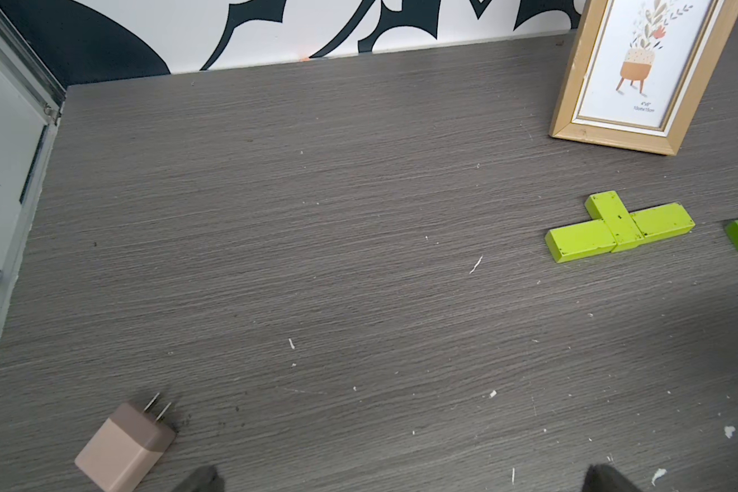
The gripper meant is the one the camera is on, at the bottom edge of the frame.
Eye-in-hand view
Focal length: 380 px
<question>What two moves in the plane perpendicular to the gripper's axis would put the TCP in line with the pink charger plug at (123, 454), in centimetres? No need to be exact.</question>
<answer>The gripper should go 19 centimetres left and 13 centimetres down.</answer>
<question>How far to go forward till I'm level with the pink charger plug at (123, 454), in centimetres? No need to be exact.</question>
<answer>Approximately 12 centimetres.</answer>
